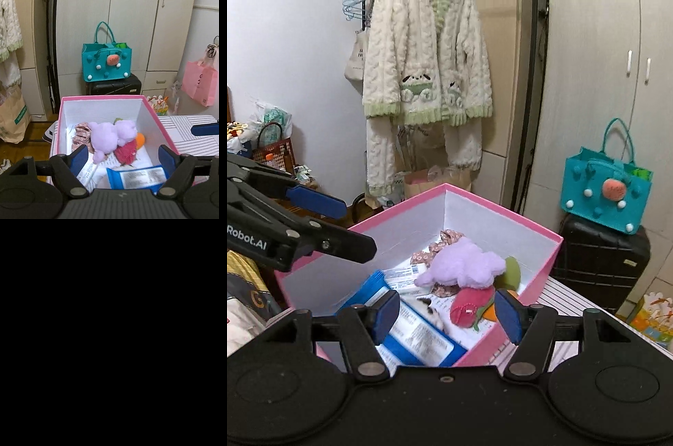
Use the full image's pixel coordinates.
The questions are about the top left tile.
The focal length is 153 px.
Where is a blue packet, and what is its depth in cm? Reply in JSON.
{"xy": [136, 177], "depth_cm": 22.4}
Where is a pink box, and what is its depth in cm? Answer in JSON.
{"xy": [151, 109], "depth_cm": 34.3}
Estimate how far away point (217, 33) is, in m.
0.818
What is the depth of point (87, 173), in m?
0.285
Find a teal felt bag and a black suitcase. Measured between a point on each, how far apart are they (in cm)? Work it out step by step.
Teal felt bag: pixel (107, 64), depth ≈ 86.4 cm
Black suitcase: pixel (114, 86), depth ≈ 92.9 cm
Difference in the image plane ≈ 12.5 cm
Depth difference = 92.9 - 86.4 = 6.5 cm
Straight-line distance = √(difference in the image plane² + depth difference²) = √(12.5² + 6.5²) = 14.1 cm
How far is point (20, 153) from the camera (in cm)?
98.8
